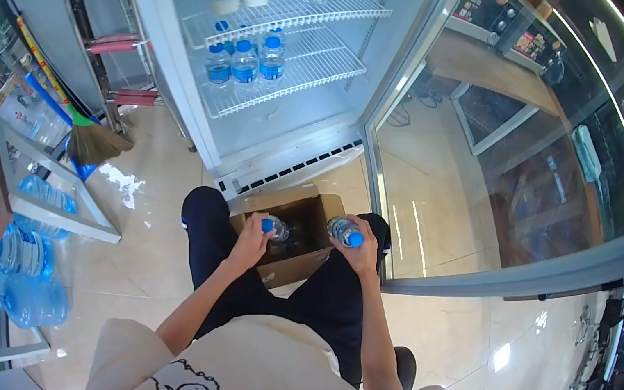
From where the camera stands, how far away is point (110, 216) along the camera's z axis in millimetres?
920

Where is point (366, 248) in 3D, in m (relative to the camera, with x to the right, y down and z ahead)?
(0.127, 0.123, 0.562)

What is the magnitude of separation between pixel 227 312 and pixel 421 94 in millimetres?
1626

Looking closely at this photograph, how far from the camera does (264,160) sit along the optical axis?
830 mm

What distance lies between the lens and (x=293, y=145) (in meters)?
0.86

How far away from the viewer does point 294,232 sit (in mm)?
1075

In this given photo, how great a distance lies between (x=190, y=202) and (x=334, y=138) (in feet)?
1.79

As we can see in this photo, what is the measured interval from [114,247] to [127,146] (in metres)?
0.53

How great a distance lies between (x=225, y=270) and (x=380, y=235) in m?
0.41

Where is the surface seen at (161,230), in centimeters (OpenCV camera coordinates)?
(-66.4, 16.3, 97.2)

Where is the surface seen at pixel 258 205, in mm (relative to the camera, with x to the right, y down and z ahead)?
(-160, 31, 749)

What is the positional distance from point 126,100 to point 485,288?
1.33 meters

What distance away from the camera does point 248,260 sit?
1.744ft

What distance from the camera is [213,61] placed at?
47.7 cm

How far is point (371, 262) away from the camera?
56.9 cm

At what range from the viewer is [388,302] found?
1.03 m

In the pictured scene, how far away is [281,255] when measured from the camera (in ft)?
3.46
